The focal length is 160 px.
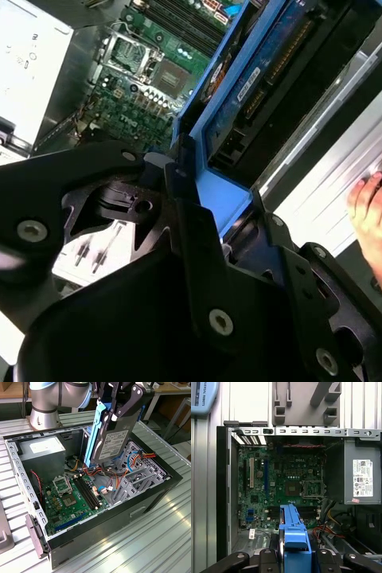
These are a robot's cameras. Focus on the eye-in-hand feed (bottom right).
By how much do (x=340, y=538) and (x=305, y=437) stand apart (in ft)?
0.961

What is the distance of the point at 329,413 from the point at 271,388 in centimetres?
19.4

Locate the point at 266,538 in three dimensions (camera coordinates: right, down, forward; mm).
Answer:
(-57, 168, 432)

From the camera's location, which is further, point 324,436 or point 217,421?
point 217,421

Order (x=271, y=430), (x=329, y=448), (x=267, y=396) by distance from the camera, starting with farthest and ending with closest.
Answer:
(x=267, y=396) → (x=329, y=448) → (x=271, y=430)

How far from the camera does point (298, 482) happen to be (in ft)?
1.524

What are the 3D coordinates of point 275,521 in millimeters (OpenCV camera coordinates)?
(-33, 130, 458)

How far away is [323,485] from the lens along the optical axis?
1.473 ft

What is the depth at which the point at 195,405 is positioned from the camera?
1.429 ft

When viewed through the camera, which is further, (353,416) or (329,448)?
(353,416)

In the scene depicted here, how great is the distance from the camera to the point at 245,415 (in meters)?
0.477

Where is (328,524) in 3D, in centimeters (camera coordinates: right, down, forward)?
(12.7, 14.0, 47.3)

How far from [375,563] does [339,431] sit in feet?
0.867

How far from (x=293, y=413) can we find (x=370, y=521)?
35.9 cm

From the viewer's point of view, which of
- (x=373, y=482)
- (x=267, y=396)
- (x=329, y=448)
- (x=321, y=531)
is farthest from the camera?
(x=267, y=396)

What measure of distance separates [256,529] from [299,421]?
13.79 inches

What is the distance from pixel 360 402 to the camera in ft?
1.644

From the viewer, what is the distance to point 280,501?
1.511ft

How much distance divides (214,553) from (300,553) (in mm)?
456

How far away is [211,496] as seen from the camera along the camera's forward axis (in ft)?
1.532

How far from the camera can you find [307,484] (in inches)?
18.31

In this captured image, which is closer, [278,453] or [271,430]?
[271,430]

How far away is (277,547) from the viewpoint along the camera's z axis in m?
0.124
